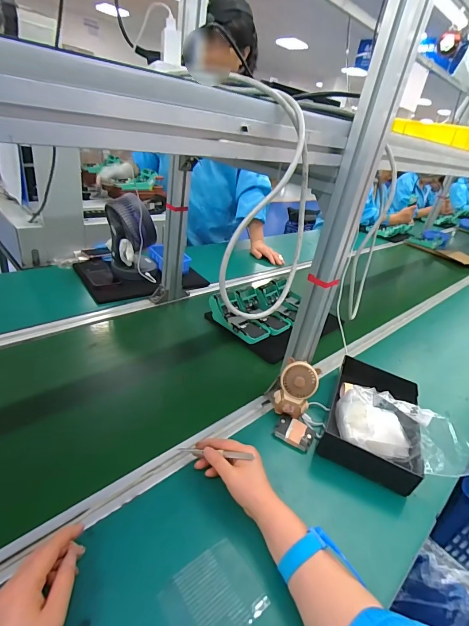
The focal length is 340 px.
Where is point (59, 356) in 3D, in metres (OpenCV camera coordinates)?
(-0.556, 0.137, 1.076)

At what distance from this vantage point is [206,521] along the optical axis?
46.1cm

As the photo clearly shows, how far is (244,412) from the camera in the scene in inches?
25.74

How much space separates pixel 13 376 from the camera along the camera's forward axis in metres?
0.92

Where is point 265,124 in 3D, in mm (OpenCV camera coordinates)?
(35, -210, 377)

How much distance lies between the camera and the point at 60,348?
1072mm

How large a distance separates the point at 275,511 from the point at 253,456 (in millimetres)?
74

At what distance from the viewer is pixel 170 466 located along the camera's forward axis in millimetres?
522

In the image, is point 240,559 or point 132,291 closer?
point 240,559

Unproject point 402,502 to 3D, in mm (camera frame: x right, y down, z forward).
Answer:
(268, 302, 540)

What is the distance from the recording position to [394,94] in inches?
17.59

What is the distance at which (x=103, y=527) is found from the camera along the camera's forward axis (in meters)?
0.43

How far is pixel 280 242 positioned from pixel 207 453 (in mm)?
1286

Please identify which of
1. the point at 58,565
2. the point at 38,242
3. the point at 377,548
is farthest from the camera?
the point at 38,242

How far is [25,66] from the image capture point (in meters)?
0.25

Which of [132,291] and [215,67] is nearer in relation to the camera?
[132,291]

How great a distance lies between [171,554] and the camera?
1.383 ft

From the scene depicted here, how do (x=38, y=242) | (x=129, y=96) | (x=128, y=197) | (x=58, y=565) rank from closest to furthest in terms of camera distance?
1. (x=129, y=96)
2. (x=58, y=565)
3. (x=128, y=197)
4. (x=38, y=242)

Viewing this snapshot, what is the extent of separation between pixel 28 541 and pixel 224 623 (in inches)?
9.96

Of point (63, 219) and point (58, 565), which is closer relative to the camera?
point (58, 565)

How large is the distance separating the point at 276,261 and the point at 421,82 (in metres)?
0.91

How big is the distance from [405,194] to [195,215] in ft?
5.94

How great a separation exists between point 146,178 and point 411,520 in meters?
1.28
